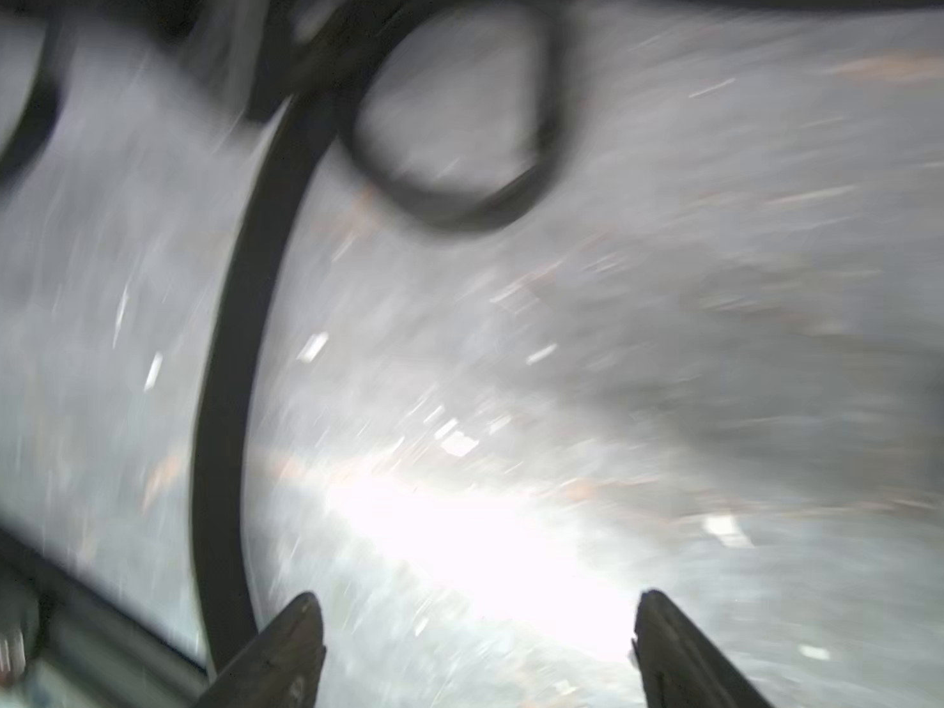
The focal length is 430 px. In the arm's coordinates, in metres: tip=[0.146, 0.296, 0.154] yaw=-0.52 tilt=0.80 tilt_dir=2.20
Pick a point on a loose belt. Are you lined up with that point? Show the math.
Loose belt: pixel (221, 418)
Going straight down, the gripper lands at: (702, 445)
Gap right in the image: about -0.232 m
Gap up in the image: about -0.007 m (measured in the arm's xy plane; from this camera angle, the point appears above the landing spot)
Image right, in the arm's axes = (cos(yaw), sin(yaw)) = (cos(-0.52), sin(-0.52)) = (0.868, -0.497)
Image up, in the arm's axes = (-sin(yaw), cos(yaw)) = (0.497, 0.868)
Move = gap right * image right + gap up * image up = -0.232 * (0.868, -0.497) + (-0.007) * (0.497, 0.868) = (-0.205, 0.109) m
Goal = tip + move = (0.146, 0.296) + (-0.205, 0.109) = (-0.059, 0.405) m
Length of the move = sqrt((-0.205)^2 + 0.109^2) = 0.232 m
Lined up (within 0.02 m)? 0.232 >= 0.02, so no
